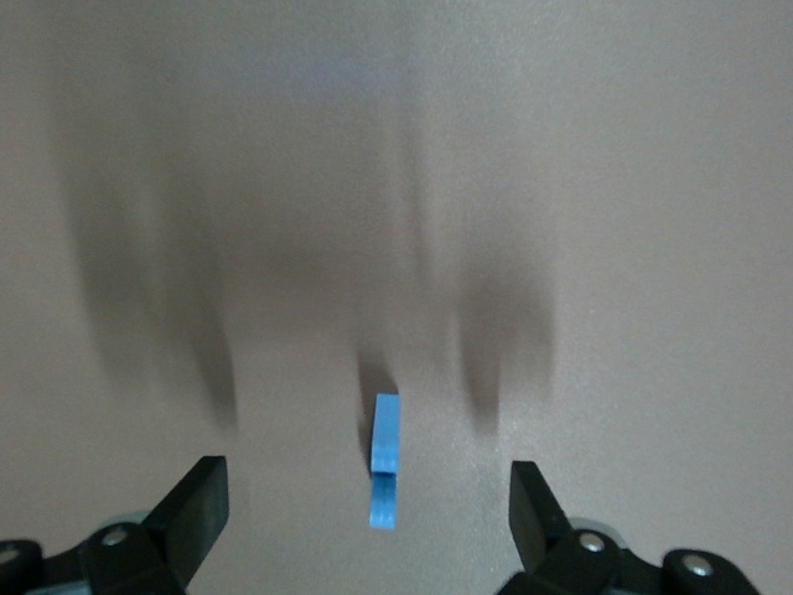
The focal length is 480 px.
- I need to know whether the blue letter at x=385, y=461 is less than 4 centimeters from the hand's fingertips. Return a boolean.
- True
